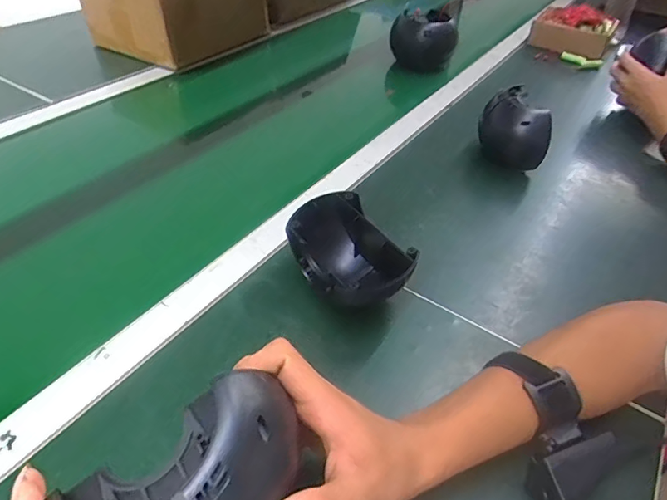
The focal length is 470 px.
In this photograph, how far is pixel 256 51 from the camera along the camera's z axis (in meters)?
1.00

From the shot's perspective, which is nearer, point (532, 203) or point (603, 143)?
point (532, 203)

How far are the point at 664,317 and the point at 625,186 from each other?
31.2 centimetres

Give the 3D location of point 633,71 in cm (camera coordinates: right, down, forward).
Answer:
(47.6, -28.3, 72.5)

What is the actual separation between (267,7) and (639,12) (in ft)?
2.81

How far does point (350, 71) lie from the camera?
0.97 meters

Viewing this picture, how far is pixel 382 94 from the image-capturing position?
0.99 meters

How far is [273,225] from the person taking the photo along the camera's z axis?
21.25 inches

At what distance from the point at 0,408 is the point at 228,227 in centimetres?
52.3

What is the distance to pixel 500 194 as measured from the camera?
617mm

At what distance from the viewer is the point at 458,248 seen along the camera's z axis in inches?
21.01

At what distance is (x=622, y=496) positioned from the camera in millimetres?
343

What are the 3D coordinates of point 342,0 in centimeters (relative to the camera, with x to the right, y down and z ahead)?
(2.4, -63.7, 119.5)

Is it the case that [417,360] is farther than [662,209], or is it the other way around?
[662,209]

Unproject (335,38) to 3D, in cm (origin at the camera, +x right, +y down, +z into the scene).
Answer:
(0.5, -54.8, 121.5)

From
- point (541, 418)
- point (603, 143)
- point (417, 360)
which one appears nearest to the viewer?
point (541, 418)

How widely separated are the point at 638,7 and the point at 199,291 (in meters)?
1.19

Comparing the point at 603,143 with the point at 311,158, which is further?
the point at 311,158

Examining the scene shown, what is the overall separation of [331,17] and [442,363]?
1030 mm

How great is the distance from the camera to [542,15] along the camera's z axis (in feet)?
3.21

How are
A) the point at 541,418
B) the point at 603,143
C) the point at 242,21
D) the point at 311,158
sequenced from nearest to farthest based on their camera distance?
1. the point at 541,418
2. the point at 603,143
3. the point at 242,21
4. the point at 311,158

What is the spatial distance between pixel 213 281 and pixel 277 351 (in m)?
0.22

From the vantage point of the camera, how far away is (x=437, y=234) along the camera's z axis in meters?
0.55
